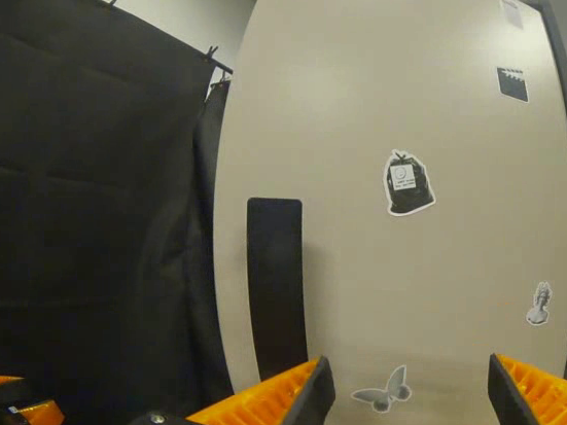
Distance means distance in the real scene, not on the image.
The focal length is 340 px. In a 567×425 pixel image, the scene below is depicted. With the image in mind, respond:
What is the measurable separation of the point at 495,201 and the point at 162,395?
43.97 inches

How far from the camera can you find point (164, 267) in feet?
3.11

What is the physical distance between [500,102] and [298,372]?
11.28 inches

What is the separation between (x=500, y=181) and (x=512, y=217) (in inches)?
1.46

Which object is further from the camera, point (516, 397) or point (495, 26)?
point (495, 26)

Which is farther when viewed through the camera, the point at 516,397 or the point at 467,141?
the point at 467,141

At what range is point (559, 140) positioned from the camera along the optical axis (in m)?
0.24

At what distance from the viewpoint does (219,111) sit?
1123 millimetres

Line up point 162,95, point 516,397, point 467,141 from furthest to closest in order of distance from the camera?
point 162,95
point 467,141
point 516,397

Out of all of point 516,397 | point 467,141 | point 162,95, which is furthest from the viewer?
point 162,95

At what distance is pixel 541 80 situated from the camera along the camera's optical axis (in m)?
0.24

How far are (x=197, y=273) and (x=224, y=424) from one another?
2.919 feet

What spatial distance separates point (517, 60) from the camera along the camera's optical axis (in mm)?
240

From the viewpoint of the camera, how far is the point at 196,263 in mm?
957

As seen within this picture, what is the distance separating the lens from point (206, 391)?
33.29 inches

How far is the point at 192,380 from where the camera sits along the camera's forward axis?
0.87m

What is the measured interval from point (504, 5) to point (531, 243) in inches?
12.50

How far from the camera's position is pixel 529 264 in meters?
0.22

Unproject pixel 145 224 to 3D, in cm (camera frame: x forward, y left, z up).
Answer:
(95.8, 43.4, -4.0)

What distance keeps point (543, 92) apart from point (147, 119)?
1031 millimetres

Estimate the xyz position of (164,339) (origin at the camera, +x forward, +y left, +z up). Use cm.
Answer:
(89.4, 39.5, -41.0)

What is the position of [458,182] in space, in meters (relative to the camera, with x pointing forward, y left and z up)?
(0.218, -0.128, 0.026)
